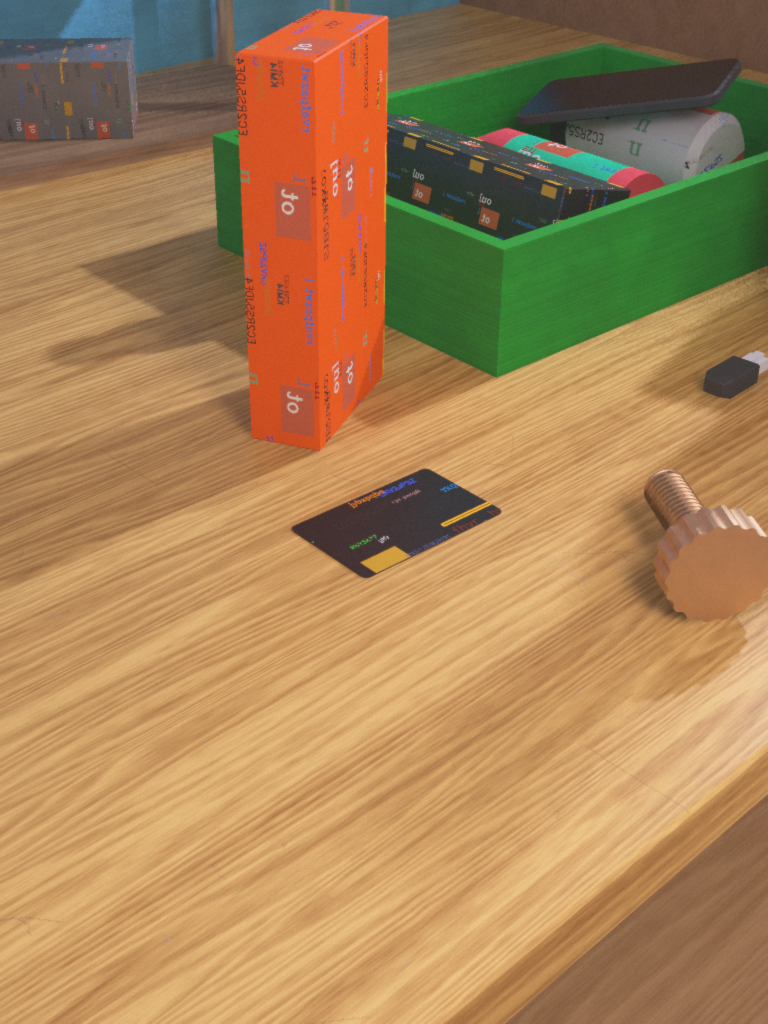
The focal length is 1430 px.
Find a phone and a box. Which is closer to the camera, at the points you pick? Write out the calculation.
Phone: at (631, 92), depth ~ 98.7 cm
Box: at (313, 221), depth ~ 65.4 cm
Compare the depths: 65.4 < 98.7
Closer: box
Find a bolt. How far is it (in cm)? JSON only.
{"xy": [705, 551], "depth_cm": 57.7}
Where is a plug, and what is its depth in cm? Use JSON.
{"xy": [735, 375], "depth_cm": 76.9}
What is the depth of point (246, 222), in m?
0.666
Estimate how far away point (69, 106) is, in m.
1.096
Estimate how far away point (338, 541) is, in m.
0.645
